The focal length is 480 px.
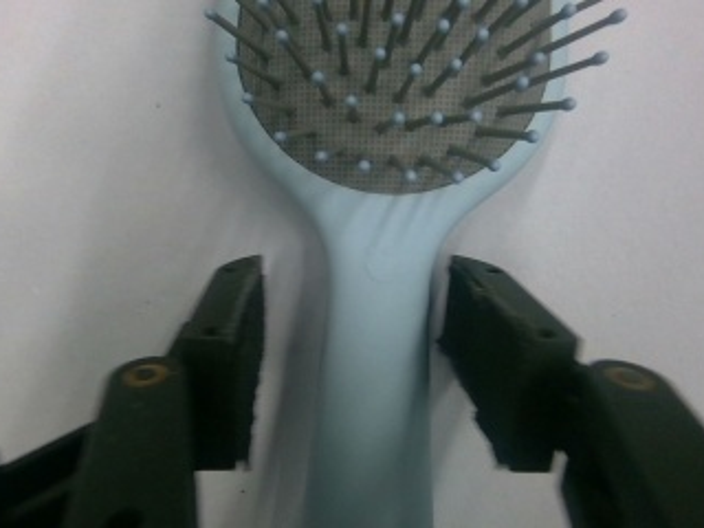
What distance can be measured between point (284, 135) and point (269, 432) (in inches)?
2.74

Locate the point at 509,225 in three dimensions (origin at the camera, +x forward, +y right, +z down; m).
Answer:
(0.115, 0.036, -0.009)

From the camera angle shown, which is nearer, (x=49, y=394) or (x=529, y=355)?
(x=529, y=355)

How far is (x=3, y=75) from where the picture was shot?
0.110m

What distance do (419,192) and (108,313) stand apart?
78 millimetres

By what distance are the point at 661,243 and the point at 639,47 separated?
47mm

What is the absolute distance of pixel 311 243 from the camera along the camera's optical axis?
113mm

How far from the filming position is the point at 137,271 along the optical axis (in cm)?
11.0

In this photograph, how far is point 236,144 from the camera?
0.369 ft

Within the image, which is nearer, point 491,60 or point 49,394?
point 491,60

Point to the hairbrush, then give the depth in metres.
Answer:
[388, 199], 0.082 metres

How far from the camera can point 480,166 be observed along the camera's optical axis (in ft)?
0.270

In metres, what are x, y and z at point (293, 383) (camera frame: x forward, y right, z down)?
(0.111, -0.014, 0.028)

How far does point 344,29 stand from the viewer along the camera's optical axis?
71mm

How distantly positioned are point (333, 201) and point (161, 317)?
0.056 metres

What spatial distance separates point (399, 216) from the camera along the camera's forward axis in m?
0.082

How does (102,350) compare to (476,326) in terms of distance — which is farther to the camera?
(102,350)

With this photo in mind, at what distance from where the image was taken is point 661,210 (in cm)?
11.7
